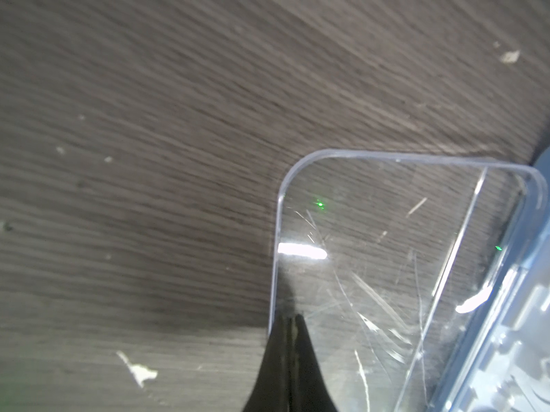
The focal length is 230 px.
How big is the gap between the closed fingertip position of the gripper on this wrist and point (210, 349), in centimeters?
3.0

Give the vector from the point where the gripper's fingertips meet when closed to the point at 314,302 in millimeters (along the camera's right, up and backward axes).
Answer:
(14, 9, -3)

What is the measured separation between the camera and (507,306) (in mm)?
107

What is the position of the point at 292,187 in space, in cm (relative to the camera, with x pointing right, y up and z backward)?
(0.6, 0.6, -7.9)

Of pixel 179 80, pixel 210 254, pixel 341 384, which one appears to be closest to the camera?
pixel 179 80

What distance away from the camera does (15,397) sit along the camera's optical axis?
0.287 ft

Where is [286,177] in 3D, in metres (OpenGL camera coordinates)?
(0.004, 0.009, -0.077)

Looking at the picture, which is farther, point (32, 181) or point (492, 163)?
point (492, 163)

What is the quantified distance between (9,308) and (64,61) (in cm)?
7.3

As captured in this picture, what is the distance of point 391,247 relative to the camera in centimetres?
9.7

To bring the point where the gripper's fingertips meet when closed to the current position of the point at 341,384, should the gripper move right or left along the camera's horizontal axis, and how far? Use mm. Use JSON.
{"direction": "right", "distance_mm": 32}

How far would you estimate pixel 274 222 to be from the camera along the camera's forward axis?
0.082 metres

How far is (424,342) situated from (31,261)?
0.168 meters

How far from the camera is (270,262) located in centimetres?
8.8

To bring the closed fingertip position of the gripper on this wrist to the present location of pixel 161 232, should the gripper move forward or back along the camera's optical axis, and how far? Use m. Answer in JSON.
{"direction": "back", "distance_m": 0.021}

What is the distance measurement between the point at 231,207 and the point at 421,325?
0.113 metres

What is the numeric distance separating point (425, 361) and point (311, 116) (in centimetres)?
13.9

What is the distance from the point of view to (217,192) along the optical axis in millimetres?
75

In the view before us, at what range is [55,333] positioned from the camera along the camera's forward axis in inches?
3.21

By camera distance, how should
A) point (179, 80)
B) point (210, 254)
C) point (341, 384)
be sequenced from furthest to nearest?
1. point (341, 384)
2. point (210, 254)
3. point (179, 80)

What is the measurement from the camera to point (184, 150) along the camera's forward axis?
0.068 metres

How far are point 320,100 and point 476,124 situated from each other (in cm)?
6.2

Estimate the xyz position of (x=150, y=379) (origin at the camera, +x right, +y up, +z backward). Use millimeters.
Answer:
(-51, -66, -97)

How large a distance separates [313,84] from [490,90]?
2.59 inches

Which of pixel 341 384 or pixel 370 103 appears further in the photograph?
pixel 341 384

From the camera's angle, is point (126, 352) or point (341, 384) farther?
point (341, 384)

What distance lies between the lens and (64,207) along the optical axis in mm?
68
